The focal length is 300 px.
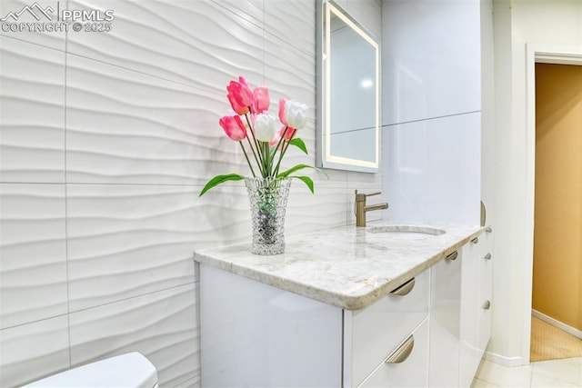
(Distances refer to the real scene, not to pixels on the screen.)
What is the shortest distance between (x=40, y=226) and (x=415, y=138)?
5.73 feet

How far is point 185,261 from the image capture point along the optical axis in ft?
2.80

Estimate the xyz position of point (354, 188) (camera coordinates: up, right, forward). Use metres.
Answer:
(0.03, 0.34, 1.60)

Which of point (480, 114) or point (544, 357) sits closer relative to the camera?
point (480, 114)

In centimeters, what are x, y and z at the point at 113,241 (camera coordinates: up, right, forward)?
(-11, -42, 71)

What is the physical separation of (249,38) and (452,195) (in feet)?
4.30

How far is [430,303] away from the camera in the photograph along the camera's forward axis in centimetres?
88

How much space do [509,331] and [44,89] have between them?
7.92ft

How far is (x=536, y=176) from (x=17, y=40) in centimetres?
311

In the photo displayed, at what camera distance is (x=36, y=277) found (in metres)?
0.60

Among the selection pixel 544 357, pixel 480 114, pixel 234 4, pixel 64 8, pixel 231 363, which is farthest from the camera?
pixel 544 357

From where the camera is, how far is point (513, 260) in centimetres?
180

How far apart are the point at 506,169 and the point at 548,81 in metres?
1.18

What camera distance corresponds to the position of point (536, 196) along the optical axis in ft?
7.95

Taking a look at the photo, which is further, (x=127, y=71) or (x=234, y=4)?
(x=234, y=4)

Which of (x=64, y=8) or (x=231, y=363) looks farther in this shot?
(x=231, y=363)

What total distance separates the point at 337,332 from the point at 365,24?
5.58 feet

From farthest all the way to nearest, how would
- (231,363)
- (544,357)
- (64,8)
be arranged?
1. (544,357)
2. (231,363)
3. (64,8)

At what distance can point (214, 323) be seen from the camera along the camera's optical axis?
0.84m

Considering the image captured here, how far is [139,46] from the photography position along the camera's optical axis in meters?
0.76

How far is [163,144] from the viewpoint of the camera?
80 cm

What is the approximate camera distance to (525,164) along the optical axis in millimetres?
1771

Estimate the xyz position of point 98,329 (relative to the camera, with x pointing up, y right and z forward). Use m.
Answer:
(-0.31, -0.44, 0.69)
